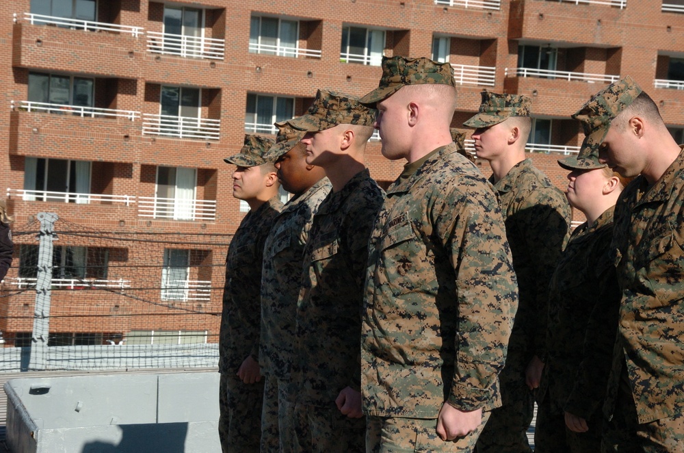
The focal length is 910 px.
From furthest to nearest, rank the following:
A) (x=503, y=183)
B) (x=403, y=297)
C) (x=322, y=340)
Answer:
(x=503, y=183) → (x=322, y=340) → (x=403, y=297)

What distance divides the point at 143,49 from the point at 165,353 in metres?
20.2

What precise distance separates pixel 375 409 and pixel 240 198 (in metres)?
2.78

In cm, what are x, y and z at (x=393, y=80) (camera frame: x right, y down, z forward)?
(20, -56, 346)

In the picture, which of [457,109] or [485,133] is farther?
[457,109]

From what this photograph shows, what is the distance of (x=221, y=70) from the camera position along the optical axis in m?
28.8

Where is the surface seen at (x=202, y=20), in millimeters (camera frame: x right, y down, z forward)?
(-4542, -6674, 29594)

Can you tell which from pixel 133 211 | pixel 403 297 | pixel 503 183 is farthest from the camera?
pixel 133 211

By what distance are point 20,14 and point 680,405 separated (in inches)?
1055

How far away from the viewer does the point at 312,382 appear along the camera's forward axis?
13.1ft

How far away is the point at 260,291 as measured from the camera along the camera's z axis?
495 centimetres

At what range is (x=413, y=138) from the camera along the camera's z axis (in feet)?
11.1

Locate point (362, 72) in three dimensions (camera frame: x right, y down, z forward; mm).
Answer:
(684, -5034, 29875)

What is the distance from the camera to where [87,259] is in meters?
26.0

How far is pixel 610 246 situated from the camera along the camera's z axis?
3721mm

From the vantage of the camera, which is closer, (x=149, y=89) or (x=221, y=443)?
(x=221, y=443)

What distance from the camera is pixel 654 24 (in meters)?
33.2

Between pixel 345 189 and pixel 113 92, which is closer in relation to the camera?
pixel 345 189

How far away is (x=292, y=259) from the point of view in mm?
4570

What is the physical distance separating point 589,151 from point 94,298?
2253 centimetres

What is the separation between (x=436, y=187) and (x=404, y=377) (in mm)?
664

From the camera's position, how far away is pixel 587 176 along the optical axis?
14.1 feet

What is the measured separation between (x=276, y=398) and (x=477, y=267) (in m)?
2.01
